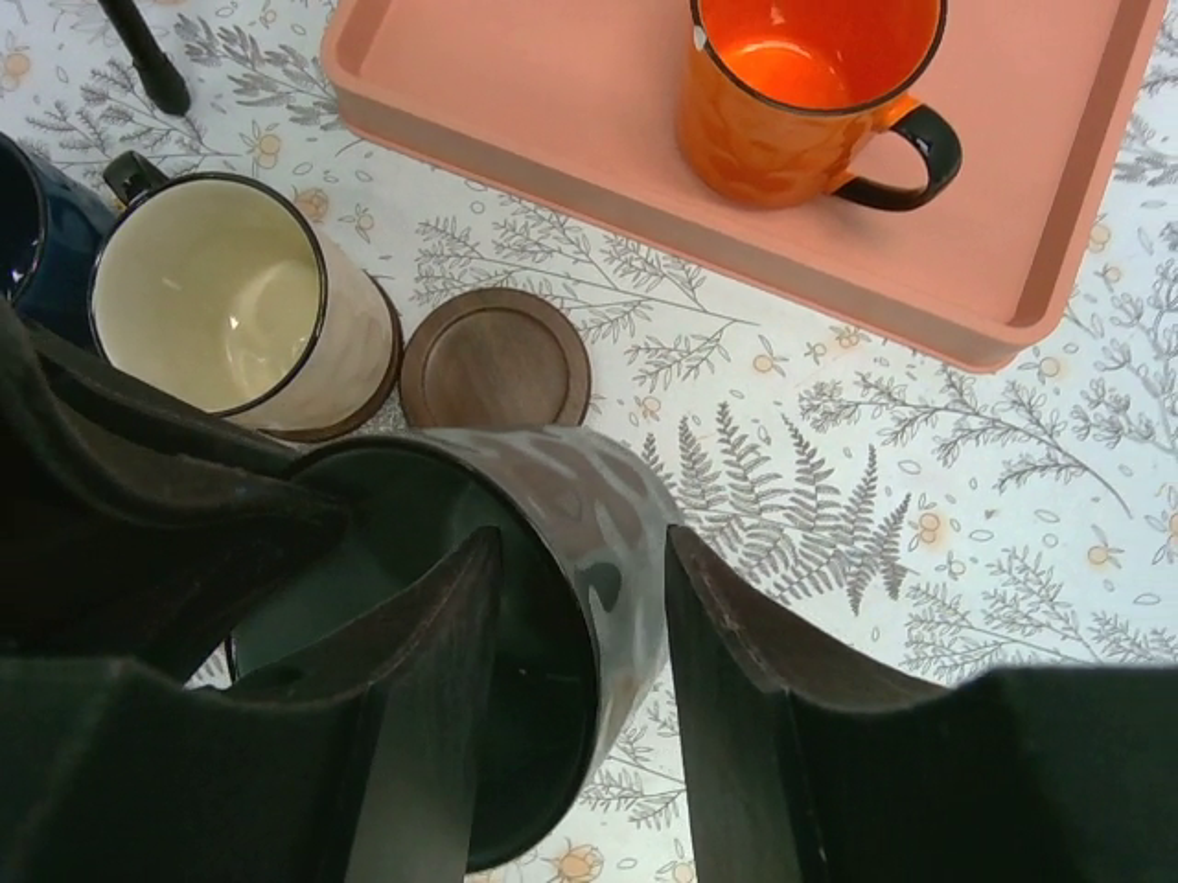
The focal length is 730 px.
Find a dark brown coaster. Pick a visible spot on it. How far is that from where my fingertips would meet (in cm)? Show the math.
Where the fingertips would meet: pixel (582, 542), depth ≈ 14.9 cm
Dark brown coaster: pixel (497, 357), depth ≈ 33.9 cm
Ahead = object depth − fingertip depth = 33.9 − 14.9 = 19.0 cm
Right of the fingertips ≈ -4.2 cm
Down from the fingertips ≈ -6.2 cm
Straight-line distance = √(ahead² + right² + down²) = √(19.0² + (-4.2)² + (-6.2)²) = 20.4 cm
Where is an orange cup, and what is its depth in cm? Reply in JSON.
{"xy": [792, 83], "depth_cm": 32.3}
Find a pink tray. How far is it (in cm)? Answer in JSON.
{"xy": [542, 100], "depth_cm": 33.9}
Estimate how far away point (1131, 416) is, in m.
0.335
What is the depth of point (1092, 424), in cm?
33.5
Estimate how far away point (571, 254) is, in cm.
34.8
